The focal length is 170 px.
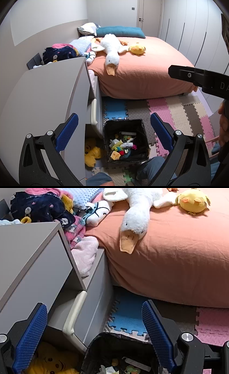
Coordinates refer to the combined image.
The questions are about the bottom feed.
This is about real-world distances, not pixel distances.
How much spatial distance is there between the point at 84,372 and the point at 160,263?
62.5 cm

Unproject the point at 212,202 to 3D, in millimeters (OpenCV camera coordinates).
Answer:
(739, -536, 963)

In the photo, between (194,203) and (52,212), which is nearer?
(52,212)

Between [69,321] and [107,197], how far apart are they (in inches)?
30.43

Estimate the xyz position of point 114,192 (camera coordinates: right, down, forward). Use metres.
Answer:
(0.015, -0.576, 0.981)

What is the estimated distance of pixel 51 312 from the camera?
62.6 centimetres

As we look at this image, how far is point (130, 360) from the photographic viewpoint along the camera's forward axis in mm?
830

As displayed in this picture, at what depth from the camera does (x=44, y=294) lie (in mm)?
429

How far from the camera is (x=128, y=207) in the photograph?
976 millimetres

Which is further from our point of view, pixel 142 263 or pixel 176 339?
pixel 142 263

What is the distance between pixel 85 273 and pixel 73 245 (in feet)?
0.521

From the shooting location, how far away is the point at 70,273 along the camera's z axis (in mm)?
590

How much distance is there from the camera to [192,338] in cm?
8.8

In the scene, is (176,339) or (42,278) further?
(42,278)

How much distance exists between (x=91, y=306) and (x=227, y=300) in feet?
2.688

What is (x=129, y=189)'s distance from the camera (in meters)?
0.938

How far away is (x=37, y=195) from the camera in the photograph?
65.9cm
